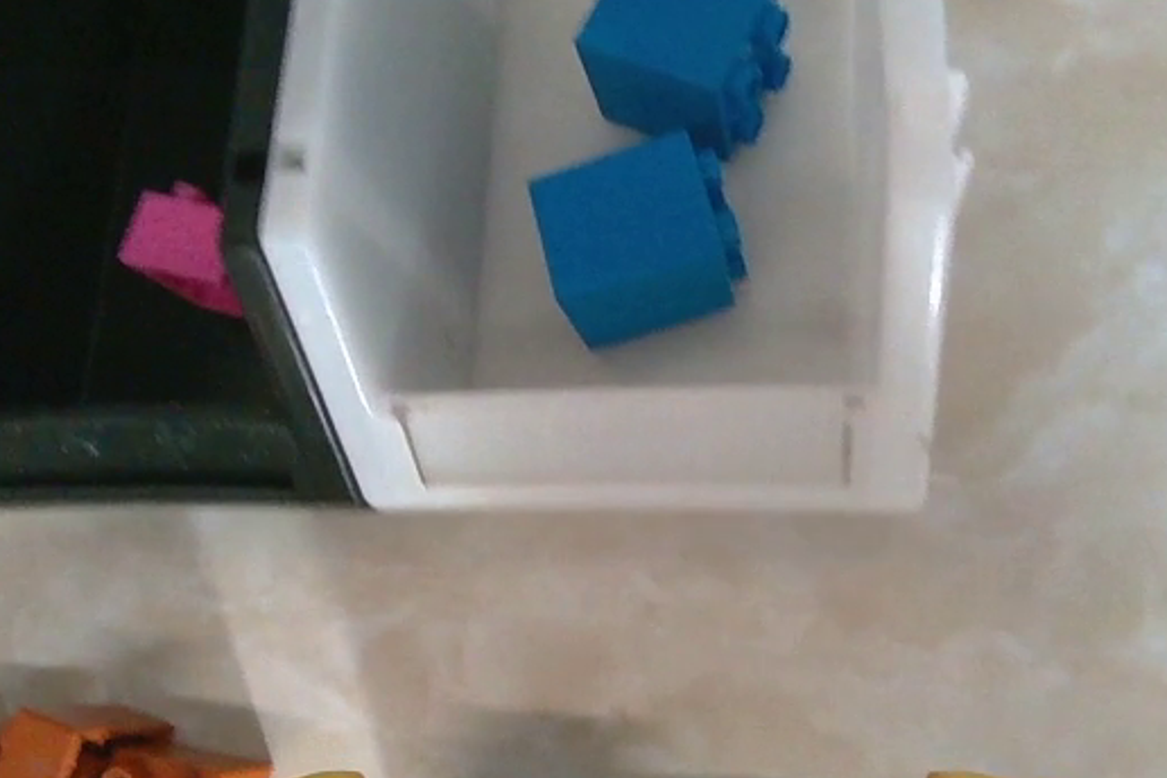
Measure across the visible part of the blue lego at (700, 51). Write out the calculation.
Physical span: about 5.1 cm
Edges: (591, 16), (786, 79)
Span in the image = sqrt((786 - 591)^2 + (79 - 16)^2) = 205 px
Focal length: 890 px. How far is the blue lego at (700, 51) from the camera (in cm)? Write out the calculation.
Depth = focal length * physical span / span in the image = 890 * 5.1 / 205 = 22.1 cm
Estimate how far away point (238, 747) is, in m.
0.227
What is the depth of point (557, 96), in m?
0.245
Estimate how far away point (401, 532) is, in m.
0.231
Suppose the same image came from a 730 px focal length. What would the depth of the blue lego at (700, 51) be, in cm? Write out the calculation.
Depth = focal length * physical span / span in the image = 730 * 5.1 / 205 = 18.2 cm
